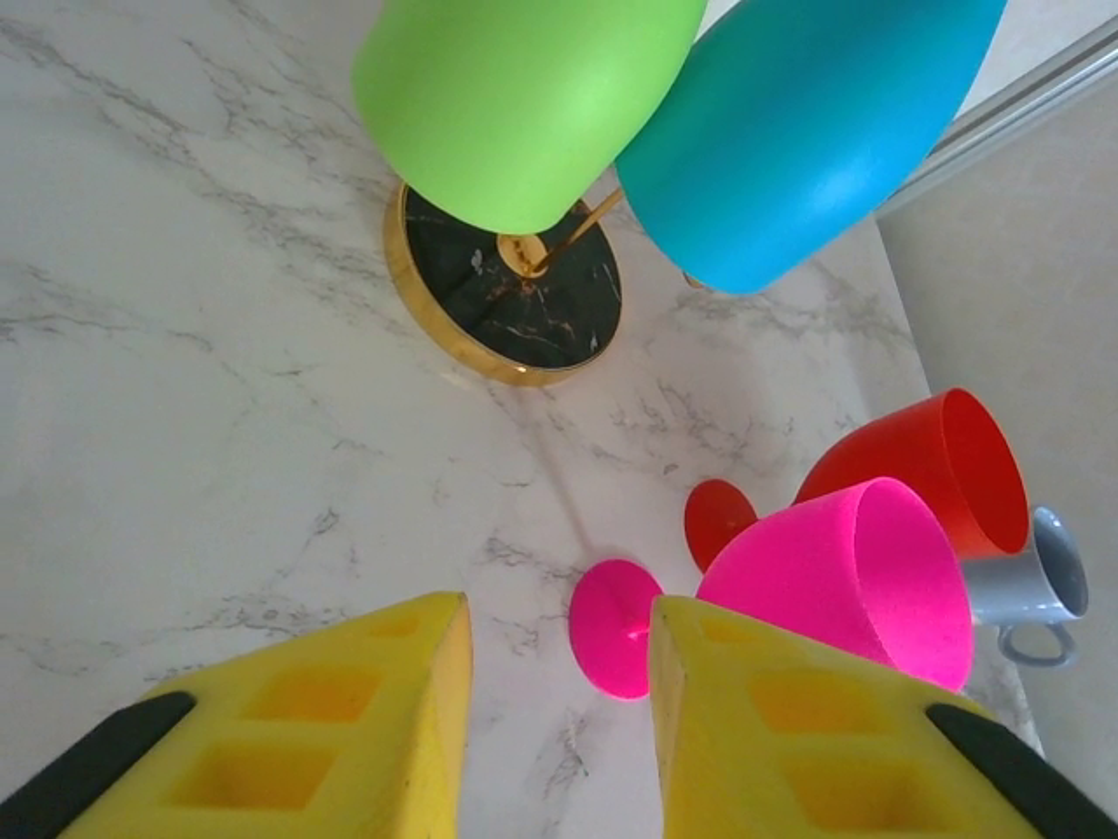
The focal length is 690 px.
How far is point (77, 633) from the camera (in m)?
0.237
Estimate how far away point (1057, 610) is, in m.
0.505
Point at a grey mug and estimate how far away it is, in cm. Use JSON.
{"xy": [1035, 586], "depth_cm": 50.8}
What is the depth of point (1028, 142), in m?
0.717
